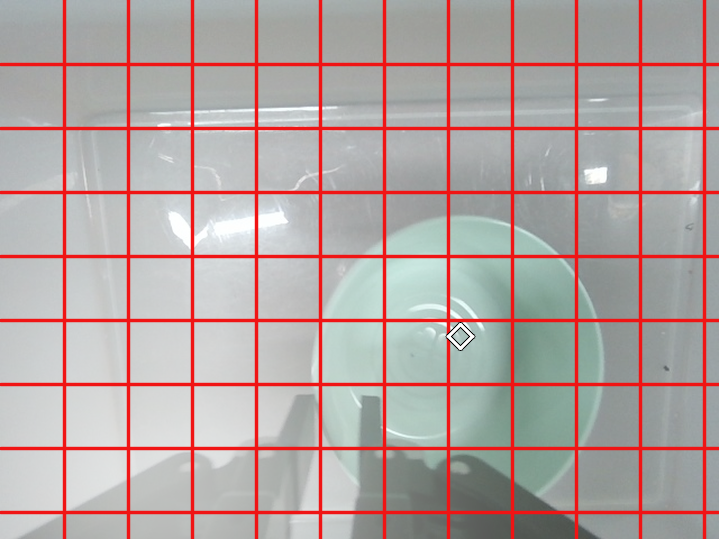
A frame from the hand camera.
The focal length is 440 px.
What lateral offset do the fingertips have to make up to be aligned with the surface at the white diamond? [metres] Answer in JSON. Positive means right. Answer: {"right_m": 0.057}
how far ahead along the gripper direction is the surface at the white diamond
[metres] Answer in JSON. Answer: {"estimate_m": 0.048}
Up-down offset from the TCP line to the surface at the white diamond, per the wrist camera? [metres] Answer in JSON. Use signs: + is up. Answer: {"up_m": 0.028}
